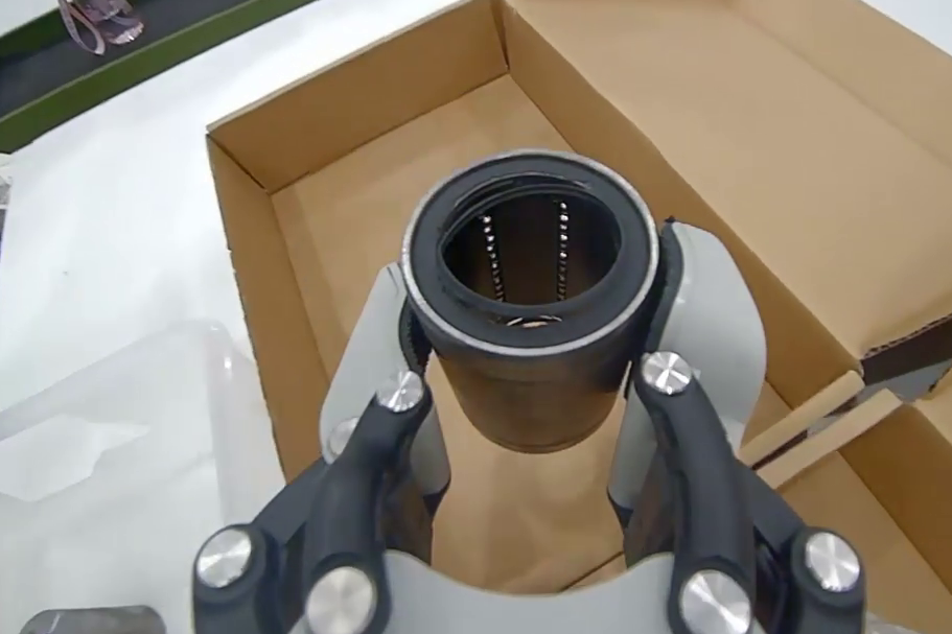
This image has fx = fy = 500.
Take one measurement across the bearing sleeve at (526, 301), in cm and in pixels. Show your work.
True size ≈ 5.3 cm
Endpoints: (436, 349), (662, 231)
Size in pixels = sqrt((662 - 436)^2 + (349 - 231)^2) = 255 px
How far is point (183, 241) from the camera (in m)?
0.360
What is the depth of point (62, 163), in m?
0.432
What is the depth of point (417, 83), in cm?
35.8
